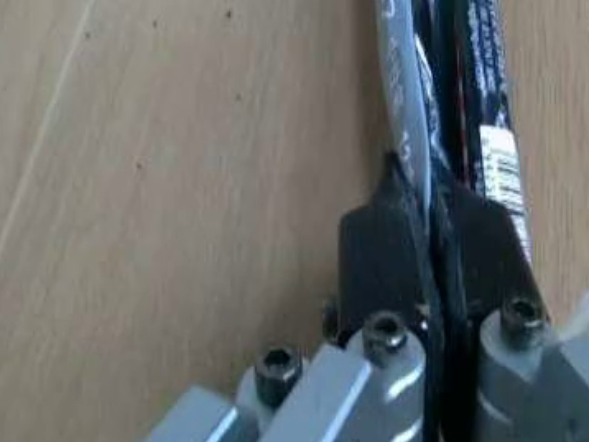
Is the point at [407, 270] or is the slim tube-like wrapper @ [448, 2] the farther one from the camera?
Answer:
The slim tube-like wrapper @ [448, 2].
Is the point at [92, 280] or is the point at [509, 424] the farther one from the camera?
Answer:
The point at [92, 280].
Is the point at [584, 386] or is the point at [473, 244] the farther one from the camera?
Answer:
The point at [473, 244].
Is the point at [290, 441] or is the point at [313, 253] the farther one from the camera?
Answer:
The point at [313, 253].
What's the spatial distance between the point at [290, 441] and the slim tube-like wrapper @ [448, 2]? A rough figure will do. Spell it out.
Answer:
Four inches.
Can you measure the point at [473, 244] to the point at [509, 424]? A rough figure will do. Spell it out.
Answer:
One inch.
